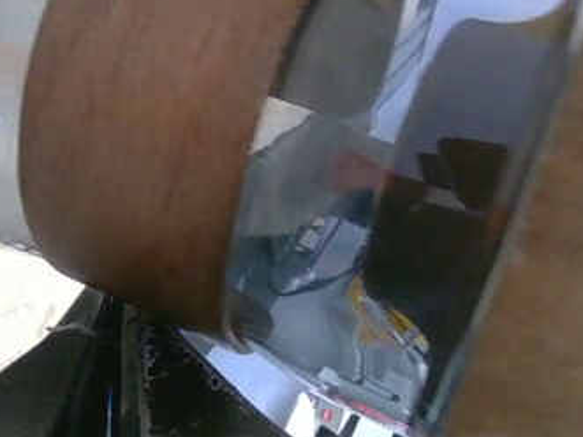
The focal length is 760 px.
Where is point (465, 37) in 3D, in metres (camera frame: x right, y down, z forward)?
(0.019, -0.020, 0.088)

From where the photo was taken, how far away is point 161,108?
9.3 centimetres

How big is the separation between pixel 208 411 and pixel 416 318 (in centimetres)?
2.7

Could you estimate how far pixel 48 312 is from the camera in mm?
267

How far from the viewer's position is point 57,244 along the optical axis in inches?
4.21

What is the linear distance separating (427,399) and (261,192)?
31 millimetres

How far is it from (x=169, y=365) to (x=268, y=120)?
1.33 inches

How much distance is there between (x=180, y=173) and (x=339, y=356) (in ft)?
0.100

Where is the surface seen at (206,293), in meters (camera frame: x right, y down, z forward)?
(-0.011, 0.010, 0.100)

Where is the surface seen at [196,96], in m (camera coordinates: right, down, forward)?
(-0.012, -0.015, 0.092)

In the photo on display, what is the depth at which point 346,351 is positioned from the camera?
0.323 feet

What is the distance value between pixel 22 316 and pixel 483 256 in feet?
0.664

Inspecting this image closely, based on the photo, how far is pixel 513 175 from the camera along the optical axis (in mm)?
84

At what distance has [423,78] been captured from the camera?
0.290ft

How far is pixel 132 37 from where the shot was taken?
9.4cm

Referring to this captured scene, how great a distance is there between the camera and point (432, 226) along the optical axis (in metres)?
0.089

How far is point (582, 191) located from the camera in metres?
0.078
